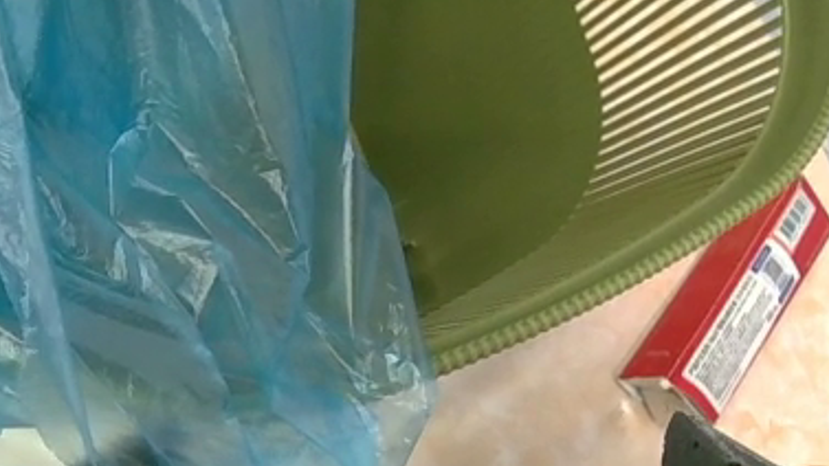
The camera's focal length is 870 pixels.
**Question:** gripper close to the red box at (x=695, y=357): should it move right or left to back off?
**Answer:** left

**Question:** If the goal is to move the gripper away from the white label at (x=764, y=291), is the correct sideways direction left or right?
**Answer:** left

